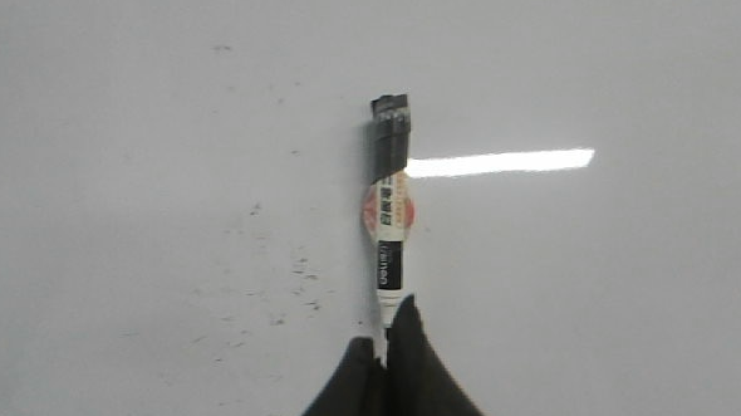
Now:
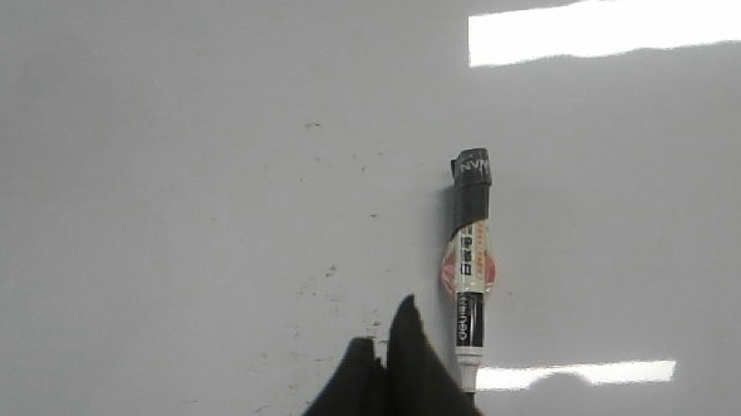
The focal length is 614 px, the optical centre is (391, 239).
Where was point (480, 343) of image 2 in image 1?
[399, 286]
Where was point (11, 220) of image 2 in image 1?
out of view
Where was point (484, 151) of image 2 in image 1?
[404, 97]
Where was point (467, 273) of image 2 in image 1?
[387, 223]
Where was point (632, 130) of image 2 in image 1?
[554, 61]
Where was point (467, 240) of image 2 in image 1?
[387, 191]
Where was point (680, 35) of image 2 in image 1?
out of view
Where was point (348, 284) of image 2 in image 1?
[273, 223]
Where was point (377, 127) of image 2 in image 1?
[293, 53]
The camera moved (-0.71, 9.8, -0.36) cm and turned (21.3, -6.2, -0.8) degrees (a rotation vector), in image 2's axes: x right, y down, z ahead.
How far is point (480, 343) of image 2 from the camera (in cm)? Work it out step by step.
Match in image 1: (399, 286)
Lens distortion: small
Without the rotation = (399, 286) rotated by (-21.3, 6.2, 0.8) degrees = (469, 536)
Disparity in y = 536 - 343 = 193 px
Pixels from centre = 536 - 239 = 297 px
Depth = (focal length × move down - pixels from centre × move ahead) / disparity = (614 × 9.8 - 297 × (-0.36)) / 193 = (6017.2 - (-106.92)) / 193 = 6124.12 / 193 = 31.7 cm
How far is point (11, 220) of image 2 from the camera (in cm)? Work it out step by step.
Match in image 1: out of view, so can't triangulate
Estimated depth ≈ 37.5 cm
